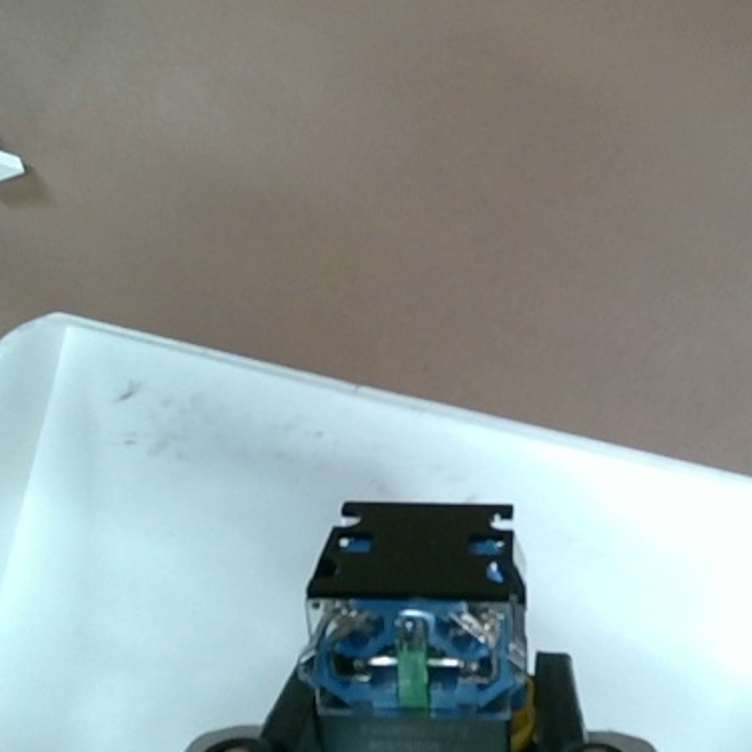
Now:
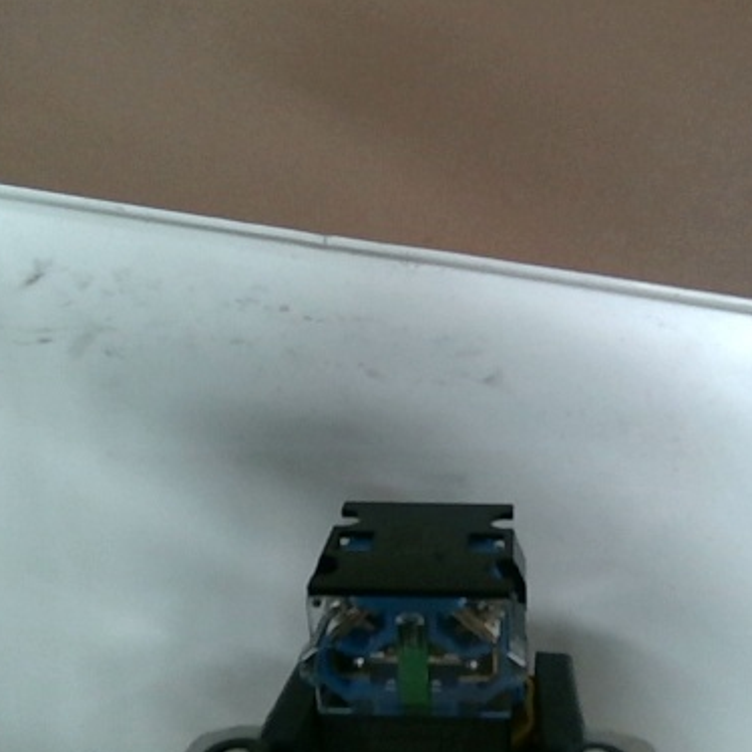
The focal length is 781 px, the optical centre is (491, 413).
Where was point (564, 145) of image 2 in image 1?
[541, 303]
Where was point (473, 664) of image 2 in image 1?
moved
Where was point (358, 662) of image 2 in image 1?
moved
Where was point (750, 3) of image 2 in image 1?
[695, 206]
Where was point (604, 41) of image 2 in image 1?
[578, 224]
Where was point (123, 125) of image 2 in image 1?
[180, 254]
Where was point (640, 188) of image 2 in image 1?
[601, 341]
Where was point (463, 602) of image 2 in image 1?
moved
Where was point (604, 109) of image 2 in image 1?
[575, 277]
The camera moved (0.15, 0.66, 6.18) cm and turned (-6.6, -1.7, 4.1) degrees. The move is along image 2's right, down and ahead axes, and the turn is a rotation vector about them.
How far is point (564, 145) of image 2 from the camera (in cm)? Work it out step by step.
Match in image 1: (541, 303)
Lens distortion: small
Without the rotation = (541, 303) rotated by (6.6, 1.7, -4.1) degrees = (554, 205)
Shift in y = 205 - 145 = 60 px
Pixels from centre = 205 - 413 = -208 px
Depth = (focal length * move down - pixels from centre * move ahead) / shift = (781 * 0.66 - (-208) * 6.18) / 60 = (515.46 - (-1285.44)) / 60 = 1800.9 / 60 = 30.0 cm
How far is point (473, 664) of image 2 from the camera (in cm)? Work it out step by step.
Match in image 1: it moved, so can't triangulate
Depth by eye ≈ 12.7 cm
